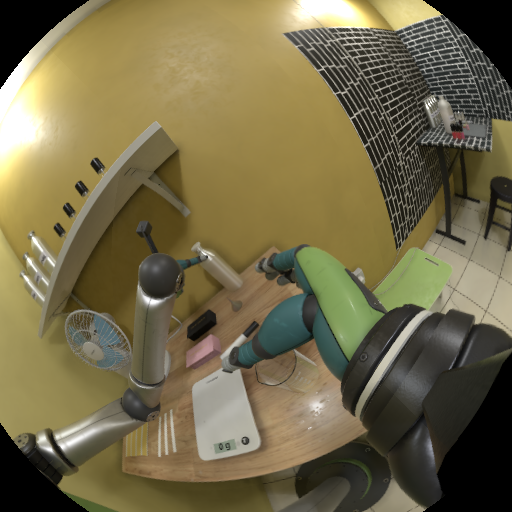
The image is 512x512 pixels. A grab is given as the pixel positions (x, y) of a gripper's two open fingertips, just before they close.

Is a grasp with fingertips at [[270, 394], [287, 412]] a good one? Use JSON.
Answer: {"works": false, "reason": "misses"}

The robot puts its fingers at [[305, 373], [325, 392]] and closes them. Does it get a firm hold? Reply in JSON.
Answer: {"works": false, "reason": "finger_hits_object"}

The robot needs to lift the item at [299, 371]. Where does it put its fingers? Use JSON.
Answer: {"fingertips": [[289, 396], [306, 350]]}

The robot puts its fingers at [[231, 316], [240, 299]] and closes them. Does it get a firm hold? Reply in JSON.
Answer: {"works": false, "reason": "slips"}

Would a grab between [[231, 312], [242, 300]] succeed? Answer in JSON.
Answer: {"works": false, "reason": "misses"}

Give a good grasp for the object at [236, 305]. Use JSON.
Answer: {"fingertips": [[231, 312], [239, 295]]}

